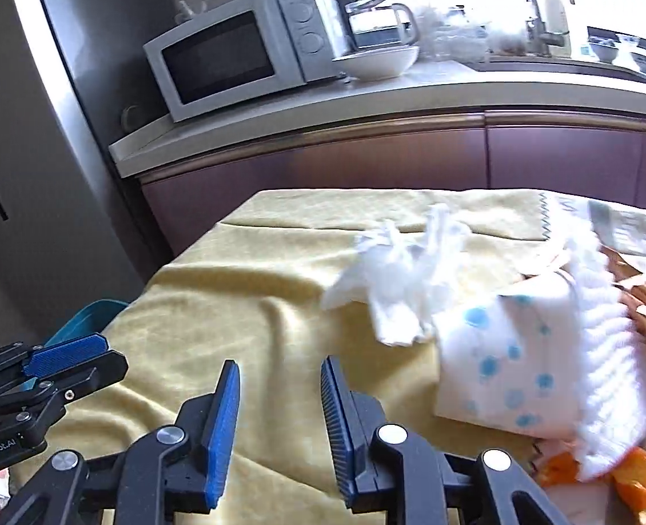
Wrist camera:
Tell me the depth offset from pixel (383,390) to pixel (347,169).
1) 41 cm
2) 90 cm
1)
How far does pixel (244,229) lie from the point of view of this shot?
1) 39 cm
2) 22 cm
1)
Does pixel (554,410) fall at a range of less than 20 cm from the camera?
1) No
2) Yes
2)
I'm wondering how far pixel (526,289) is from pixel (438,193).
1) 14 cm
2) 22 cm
2)
